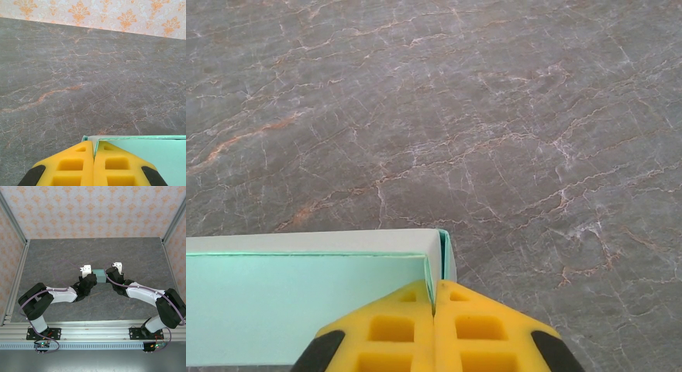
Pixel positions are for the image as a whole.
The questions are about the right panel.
> How would you describe where the paper box @ <302, 302> is, relative to the fingers, on all three gripper axes (millimeters)?
Left: 46 millimeters / down: 8 millimeters / forward: 5 millimeters
